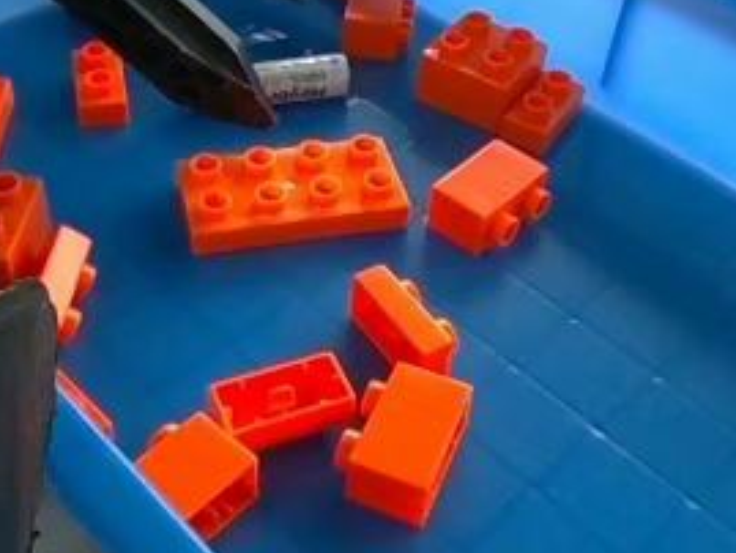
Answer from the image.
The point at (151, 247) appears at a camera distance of 11.4 inches.
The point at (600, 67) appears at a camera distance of 13.2 inches.
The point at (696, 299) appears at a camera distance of 11.3 inches.
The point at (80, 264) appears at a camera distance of 10.5 inches.
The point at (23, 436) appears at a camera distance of 3.5 inches.
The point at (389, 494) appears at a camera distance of 9.2 inches.
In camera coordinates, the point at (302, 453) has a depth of 9.7 inches.
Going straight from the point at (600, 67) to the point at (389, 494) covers 6.5 inches.
